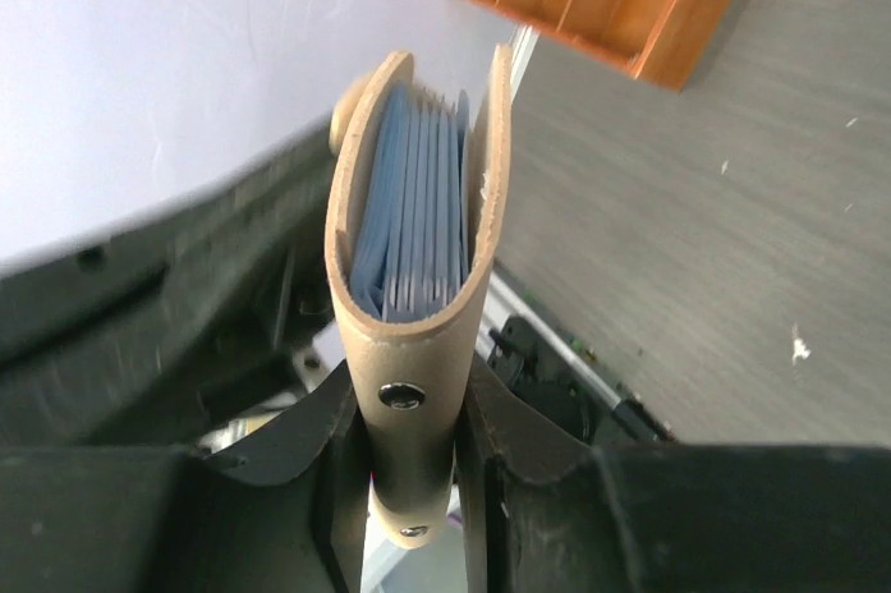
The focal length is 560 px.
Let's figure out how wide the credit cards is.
16 millimeters
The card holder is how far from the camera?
80 millimeters
